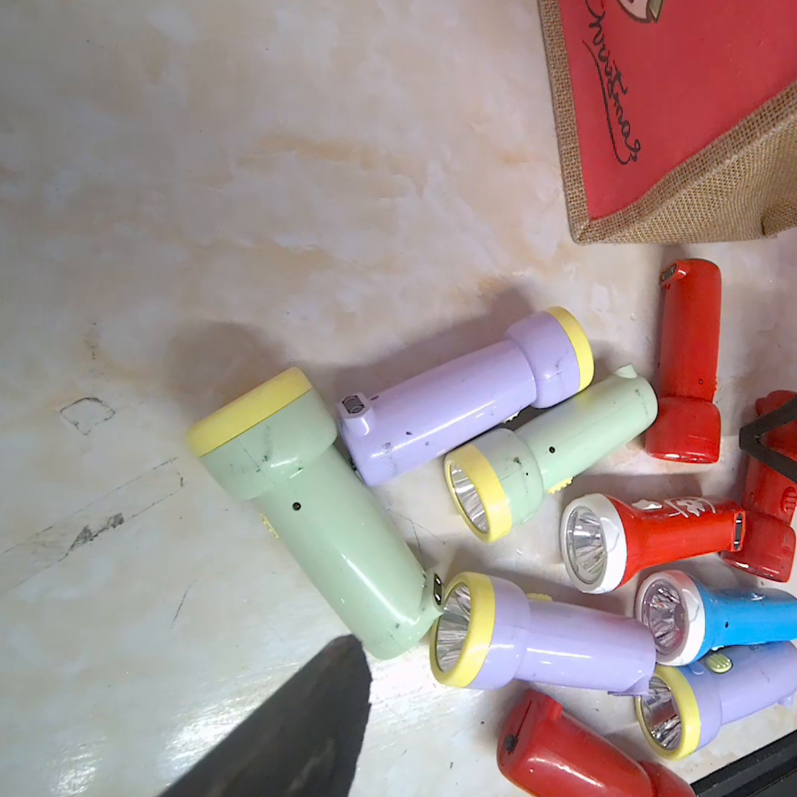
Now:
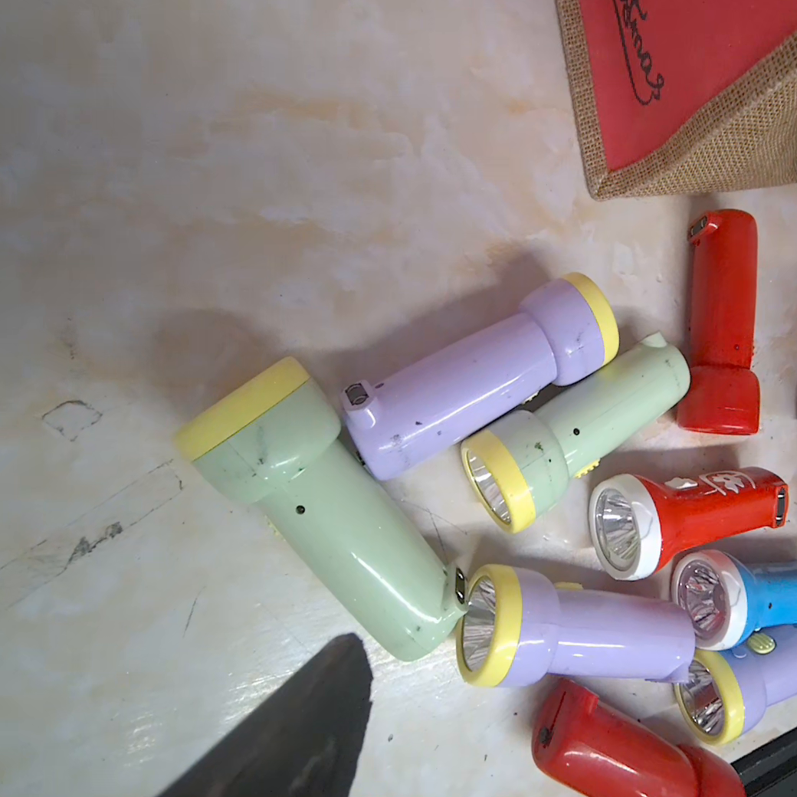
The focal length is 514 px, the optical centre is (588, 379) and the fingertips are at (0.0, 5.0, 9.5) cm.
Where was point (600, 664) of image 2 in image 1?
[565, 673]
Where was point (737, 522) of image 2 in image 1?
[697, 544]
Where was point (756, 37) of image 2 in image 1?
[721, 112]
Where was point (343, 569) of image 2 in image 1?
[331, 566]
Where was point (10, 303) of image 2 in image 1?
[41, 305]
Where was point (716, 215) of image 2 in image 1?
[685, 263]
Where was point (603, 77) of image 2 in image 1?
[588, 138]
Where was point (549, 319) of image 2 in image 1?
[531, 346]
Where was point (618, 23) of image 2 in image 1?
[602, 94]
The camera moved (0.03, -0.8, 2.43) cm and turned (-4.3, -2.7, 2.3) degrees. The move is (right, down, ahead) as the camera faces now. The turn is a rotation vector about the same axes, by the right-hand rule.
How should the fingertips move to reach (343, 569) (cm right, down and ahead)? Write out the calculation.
In image 1: (331, 566)
Lens distortion: small
Corrected for the turn = (331, 566) rotated by (4.3, 2.7, -2.3) degrees = (373, 529)
Parallax in y = 529 − 569 = -40 px
Pixels from centre = 529 − 379 = 150 px
Depth = (focal length × move down − pixels from centre × move ahead) ÷ parallax = (514 × (-0.8) − 150 × 2.43) ÷ (-40) = (-411.2 − 364.5) ÷ (-40) = -775.7 ÷ (-40) = 19.4 cm
Right of the camera ≈ -9.3 cm
Down from the camera ≈ 6.7 cm
From the fingertips = (right, down, depth) − fingertips = (-9.3, 6.7, 19.4) − (0.0, 5.0, 9.5) = (-9.3, 1.7, 9.9) cm
Is that point where the fingertips would close? no
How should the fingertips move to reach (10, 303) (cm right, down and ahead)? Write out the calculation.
In image 1: (41, 305)
Lens distortion: small
Corrected for the turn = (41, 305) rotated by (4.3, 2.7, -2.3) degrees = (81, 291)
Parallax in x = 81 − 10 = 71 px
Pixels from centre = 81 − 588 = -507 px
Depth = (focal length × move right − pixels from centre × move ahead) ÷ parallax = (514 × 0.03 − (-507) × 2.43) ÷ 71 = (15.42 − (-1232.01)) ÷ 71 = 1247.43 ÷ 71 = 17.6 cm
Right of the camera ≈ -19.9 cm
Down from the camera ≈ -2.4 cm
From the fingertips = (right, down, depth) − fingertips = (-19.9, -2.4, 17.6) − (0.0, 5.0, 9.5) = (-19.9, -7.4, 8.1) cm
Is that point where the fingertips would close? no
